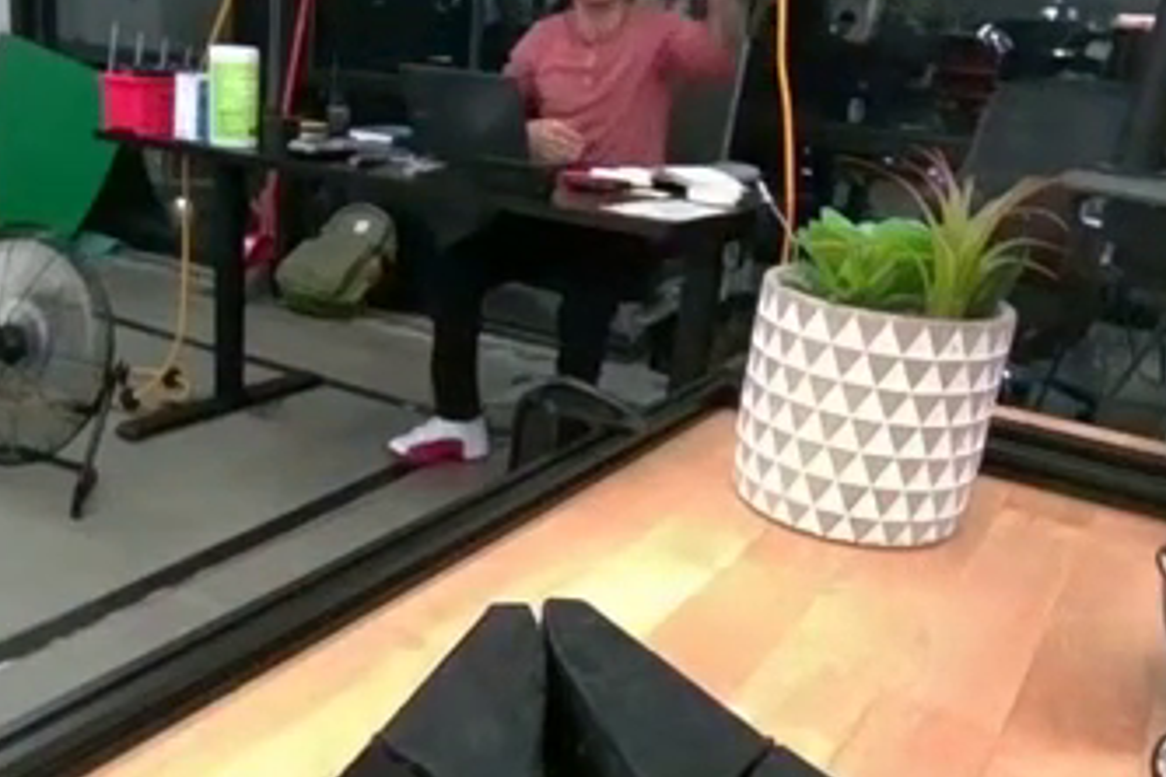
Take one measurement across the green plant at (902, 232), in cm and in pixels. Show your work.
Actual size ≈ 11.0 cm
Edge pixels: (817, 220), (1032, 251)
Size in pixels = √((1032 − 817)² + (251 − 220)²) = 217 px
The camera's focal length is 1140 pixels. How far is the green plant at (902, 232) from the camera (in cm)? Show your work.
Distance = focal length × actual size ÷ size in pixels = 1140 × 11.0 ÷ 217 = 57.8 cm
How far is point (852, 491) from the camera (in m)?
0.60
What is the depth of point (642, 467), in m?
0.69
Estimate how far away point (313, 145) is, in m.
2.48
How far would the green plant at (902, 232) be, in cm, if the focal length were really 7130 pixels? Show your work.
Distance = focal length × actual size ÷ size in pixels = 7130 × 11.0 ÷ 217 = 361.4 cm
